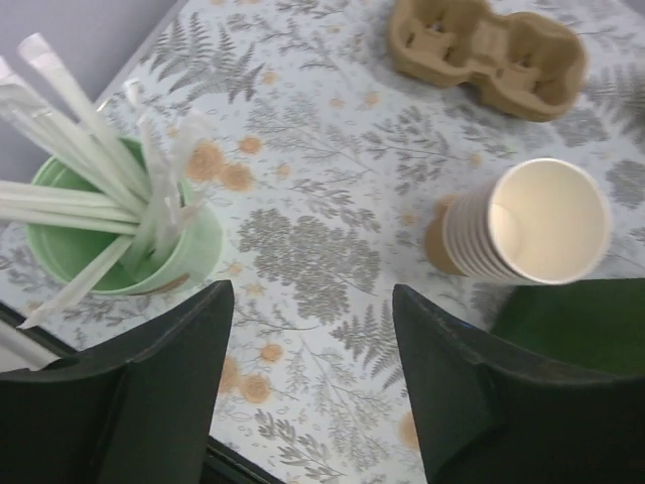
<question>How far back from the lens is the green cup?
(A) 0.594 meters (B) 0.060 meters (C) 0.129 meters (D) 0.276 meters</question>
<answer>(D) 0.276 meters</answer>
<question>What direction, left or right, puts the gripper in line with the green cup?
(A) right (B) left</question>
<answer>(B) left</answer>
